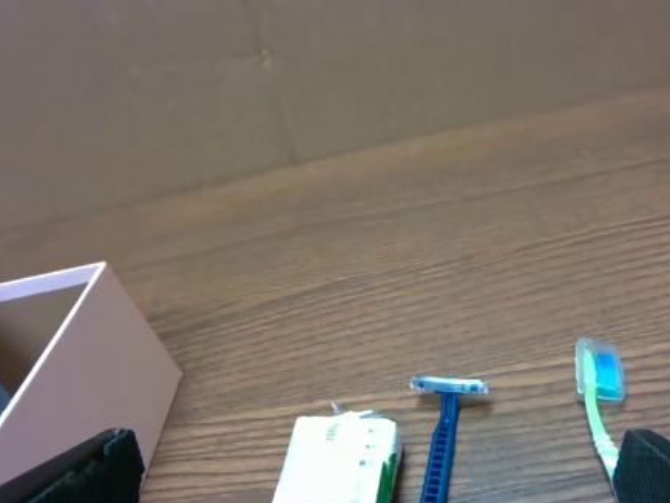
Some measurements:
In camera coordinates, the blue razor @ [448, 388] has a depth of 285 mm.
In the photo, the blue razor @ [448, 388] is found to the right of the gripper.
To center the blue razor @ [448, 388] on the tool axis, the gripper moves 43 mm right and 105 mm down.
